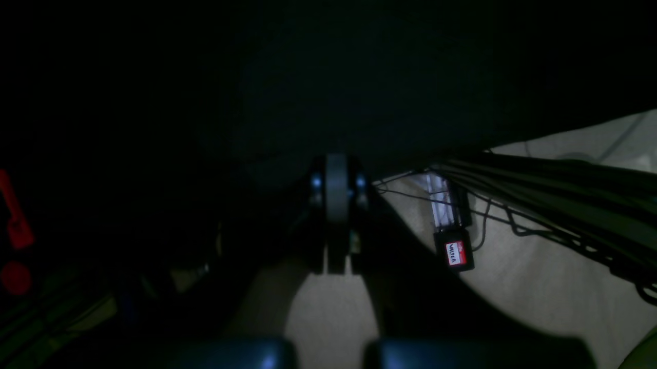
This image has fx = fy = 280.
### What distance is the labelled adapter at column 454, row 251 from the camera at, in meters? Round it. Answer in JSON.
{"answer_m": 0.89}

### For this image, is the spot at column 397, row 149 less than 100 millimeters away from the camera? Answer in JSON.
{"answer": false}

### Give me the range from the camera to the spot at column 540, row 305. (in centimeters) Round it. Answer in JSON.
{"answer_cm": 104}

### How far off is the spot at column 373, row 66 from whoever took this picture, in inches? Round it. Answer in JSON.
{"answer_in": 6}

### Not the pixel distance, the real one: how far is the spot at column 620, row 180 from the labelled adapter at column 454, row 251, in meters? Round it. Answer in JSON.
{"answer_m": 0.69}

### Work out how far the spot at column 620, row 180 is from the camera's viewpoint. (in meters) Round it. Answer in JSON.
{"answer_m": 0.24}

